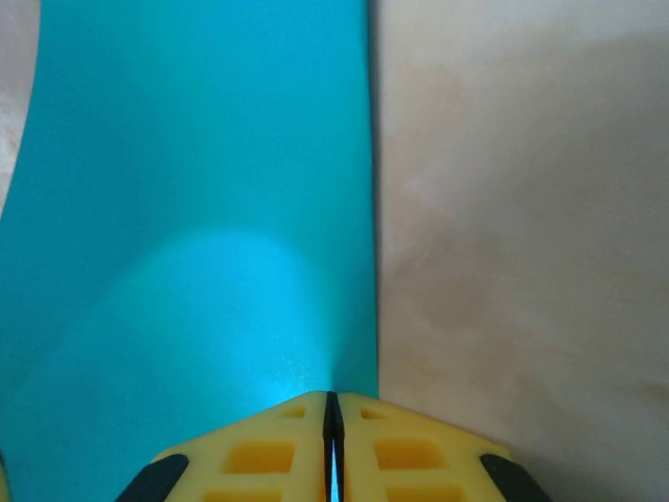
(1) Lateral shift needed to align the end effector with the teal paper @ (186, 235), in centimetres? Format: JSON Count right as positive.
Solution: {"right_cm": -3.5}
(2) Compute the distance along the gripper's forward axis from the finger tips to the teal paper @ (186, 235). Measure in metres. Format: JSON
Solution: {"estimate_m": 0.020}
